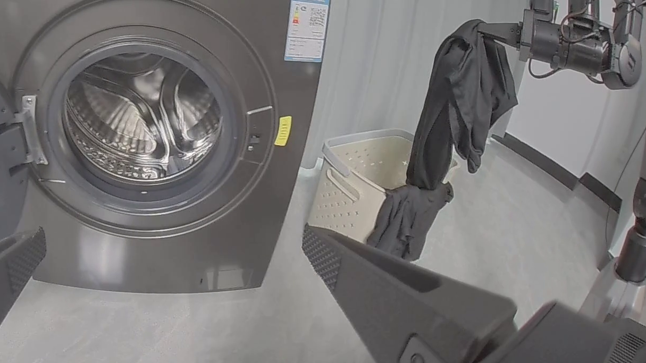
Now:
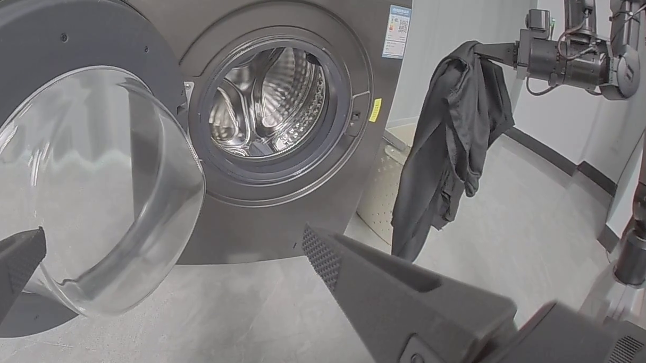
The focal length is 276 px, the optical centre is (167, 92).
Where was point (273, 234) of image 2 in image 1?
[169, 267]
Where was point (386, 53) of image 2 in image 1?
[291, 56]
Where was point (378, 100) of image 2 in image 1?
[286, 118]
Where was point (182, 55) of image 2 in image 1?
[14, 67]
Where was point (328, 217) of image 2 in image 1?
[239, 254]
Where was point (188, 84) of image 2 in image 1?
[29, 98]
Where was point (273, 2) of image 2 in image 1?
out of view
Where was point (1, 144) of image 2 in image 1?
out of view
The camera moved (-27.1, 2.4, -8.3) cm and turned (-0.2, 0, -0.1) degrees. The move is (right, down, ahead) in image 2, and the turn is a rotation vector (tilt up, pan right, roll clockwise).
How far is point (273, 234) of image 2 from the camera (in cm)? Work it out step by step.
Same point in image 1: (169, 267)
Lens distortion: too large to triangulate
Estimated depth ≈ 64.6 cm
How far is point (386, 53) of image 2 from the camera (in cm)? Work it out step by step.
Same point in image 1: (291, 56)
Lens distortion: too large to triangulate
Estimated depth ≈ 49.1 cm
